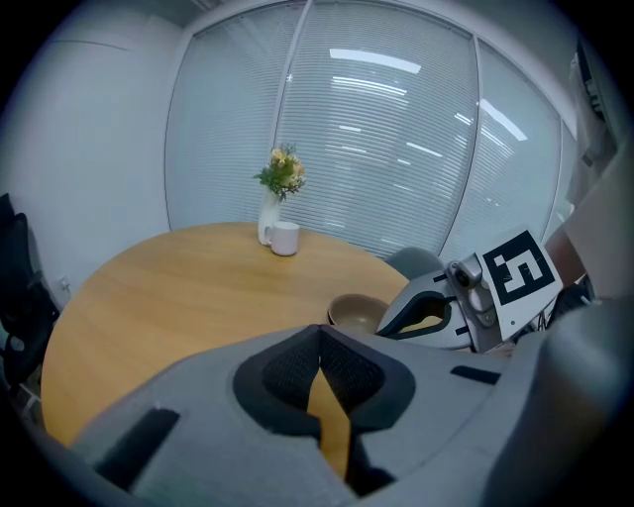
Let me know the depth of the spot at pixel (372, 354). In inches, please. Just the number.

2.4

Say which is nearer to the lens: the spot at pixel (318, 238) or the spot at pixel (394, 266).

spot at pixel (318, 238)

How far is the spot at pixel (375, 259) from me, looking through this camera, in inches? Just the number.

22.2

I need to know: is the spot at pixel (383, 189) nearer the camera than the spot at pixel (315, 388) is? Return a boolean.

false

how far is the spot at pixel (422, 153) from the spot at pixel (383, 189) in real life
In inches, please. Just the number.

11.5

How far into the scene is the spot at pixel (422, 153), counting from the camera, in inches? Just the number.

23.7

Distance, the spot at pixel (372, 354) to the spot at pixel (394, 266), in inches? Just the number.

33.5

